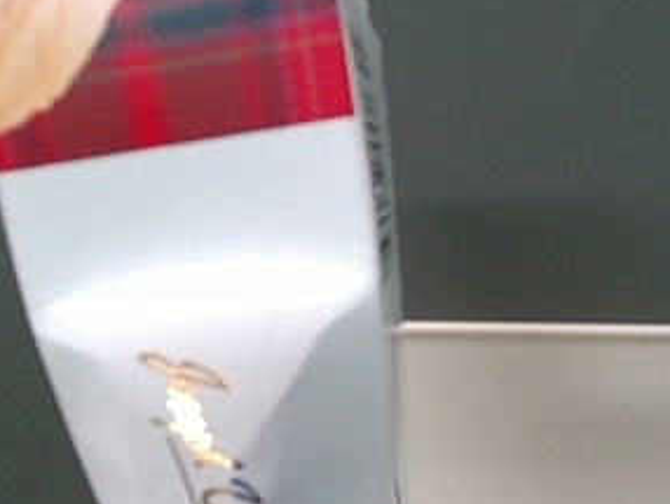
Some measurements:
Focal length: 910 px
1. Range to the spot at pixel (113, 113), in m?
0.091 m
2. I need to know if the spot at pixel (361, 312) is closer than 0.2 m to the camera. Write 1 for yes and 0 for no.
1
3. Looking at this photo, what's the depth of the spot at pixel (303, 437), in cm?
9.1 cm
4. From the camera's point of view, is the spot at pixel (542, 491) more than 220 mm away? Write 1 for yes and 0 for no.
1
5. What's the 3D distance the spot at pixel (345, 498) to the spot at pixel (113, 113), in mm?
45 mm
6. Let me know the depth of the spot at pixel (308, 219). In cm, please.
9.1 cm
